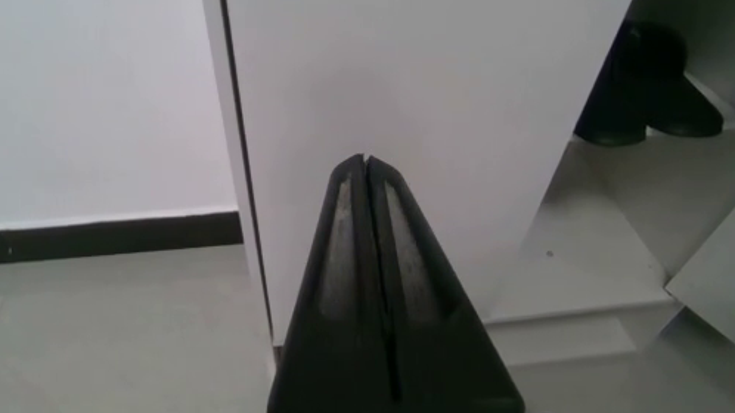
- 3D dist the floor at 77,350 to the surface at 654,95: 72.4 centimetres.
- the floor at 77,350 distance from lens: 60.8 centimetres.
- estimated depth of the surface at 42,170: 58.8 centimetres.
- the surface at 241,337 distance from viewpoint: 64.1 centimetres.
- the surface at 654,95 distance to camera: 48.1 centimetres.
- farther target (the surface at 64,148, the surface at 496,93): The surface at 64,148.
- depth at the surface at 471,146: 33.7 centimetres.
